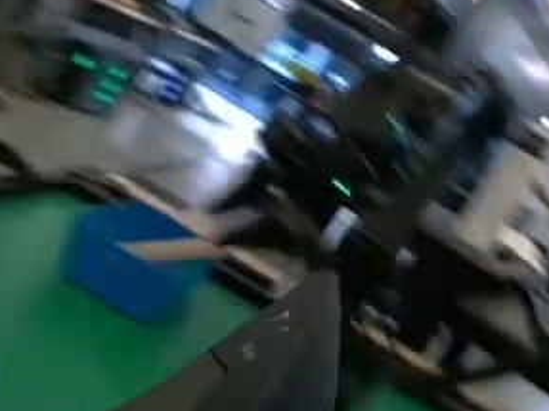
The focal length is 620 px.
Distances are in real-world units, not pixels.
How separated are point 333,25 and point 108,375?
163.59 inches

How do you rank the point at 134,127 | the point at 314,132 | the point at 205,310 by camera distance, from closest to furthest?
the point at 314,132 < the point at 205,310 < the point at 134,127

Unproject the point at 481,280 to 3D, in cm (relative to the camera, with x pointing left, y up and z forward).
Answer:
(-38.6, -14.0, 111.5)

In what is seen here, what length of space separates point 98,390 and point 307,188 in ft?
0.803

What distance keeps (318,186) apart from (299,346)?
515 mm

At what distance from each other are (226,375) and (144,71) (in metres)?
4.722

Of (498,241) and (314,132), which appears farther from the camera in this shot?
(498,241)

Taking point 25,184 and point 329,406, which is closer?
point 329,406

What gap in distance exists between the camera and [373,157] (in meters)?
0.555

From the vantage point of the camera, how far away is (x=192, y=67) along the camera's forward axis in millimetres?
4634

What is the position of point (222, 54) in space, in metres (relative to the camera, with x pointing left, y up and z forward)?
(0.351, 1.092, 4.595)

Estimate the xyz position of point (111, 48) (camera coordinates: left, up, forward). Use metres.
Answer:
(1.094, 1.087, 4.525)

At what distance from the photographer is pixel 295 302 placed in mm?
91

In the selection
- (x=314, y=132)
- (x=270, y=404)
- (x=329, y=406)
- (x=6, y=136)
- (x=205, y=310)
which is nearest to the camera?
(x=270, y=404)

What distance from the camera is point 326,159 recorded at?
58.1 centimetres

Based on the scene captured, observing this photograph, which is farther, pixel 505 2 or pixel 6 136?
pixel 6 136

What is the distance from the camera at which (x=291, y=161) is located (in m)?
0.581

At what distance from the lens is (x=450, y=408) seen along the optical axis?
72.9 cm

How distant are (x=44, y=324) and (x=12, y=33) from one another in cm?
422.6

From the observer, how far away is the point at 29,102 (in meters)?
4.099

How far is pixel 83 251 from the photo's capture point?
58.9 centimetres

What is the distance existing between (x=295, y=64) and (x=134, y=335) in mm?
4069

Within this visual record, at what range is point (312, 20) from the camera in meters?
4.399
